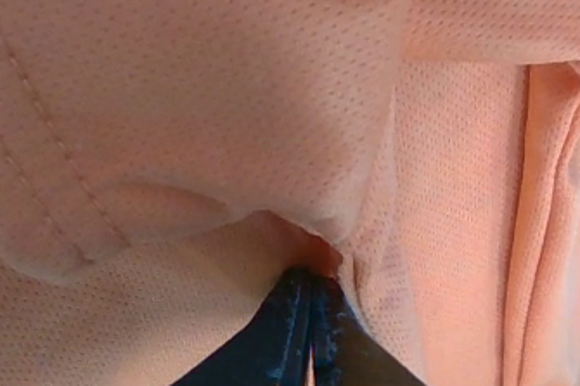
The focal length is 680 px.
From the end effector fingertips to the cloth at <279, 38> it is 71 mm.
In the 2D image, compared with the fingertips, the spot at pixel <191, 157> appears higher.
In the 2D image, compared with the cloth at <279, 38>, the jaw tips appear lower.
